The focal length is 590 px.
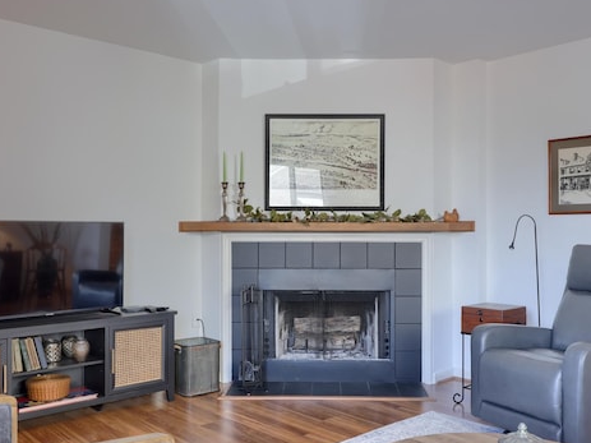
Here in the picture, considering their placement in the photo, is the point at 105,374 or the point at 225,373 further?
the point at 225,373

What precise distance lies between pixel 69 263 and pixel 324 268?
178cm

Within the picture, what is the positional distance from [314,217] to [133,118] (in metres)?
1.55

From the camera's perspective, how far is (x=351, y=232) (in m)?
4.37

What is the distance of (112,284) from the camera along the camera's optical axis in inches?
156

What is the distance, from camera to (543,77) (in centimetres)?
438

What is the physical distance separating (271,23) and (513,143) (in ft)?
6.94

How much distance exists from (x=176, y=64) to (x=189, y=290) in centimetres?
179

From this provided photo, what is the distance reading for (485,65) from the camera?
15.5 ft

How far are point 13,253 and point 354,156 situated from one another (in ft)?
8.08

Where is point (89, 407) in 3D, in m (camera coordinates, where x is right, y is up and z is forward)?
(-1.36, -1.24, 3.89)

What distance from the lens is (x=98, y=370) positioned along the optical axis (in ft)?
12.5

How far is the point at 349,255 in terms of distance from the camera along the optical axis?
173 inches

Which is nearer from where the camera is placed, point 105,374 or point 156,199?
point 105,374

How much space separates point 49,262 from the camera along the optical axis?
12.0 ft

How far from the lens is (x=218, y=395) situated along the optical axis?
4134mm

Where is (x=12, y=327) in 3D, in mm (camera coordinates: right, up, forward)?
(-1608, -603, 3362)

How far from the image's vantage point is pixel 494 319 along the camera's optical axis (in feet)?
12.7

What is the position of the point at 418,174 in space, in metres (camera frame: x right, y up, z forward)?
(0.96, 0.37, 4.55)

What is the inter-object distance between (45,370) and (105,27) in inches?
88.1

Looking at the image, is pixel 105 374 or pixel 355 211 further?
pixel 355 211
